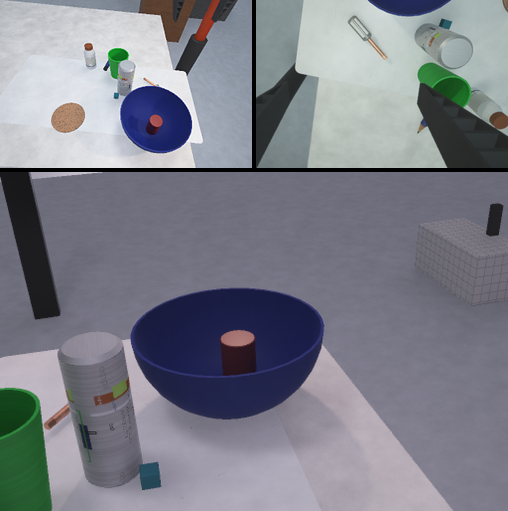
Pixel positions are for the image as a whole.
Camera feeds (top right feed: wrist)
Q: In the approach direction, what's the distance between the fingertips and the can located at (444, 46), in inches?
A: Approximately 5.8 in
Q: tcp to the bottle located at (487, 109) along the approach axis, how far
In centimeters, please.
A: Approximately 19.6 cm
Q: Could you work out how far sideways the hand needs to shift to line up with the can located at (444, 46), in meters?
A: 0.130 m to the right
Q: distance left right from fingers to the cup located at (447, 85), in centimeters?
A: 19.1 cm to the right
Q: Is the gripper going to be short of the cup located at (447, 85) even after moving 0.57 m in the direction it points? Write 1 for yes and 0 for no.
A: 0
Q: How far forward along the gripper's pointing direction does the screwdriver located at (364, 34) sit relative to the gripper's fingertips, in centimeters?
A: Approximately 25.9 cm
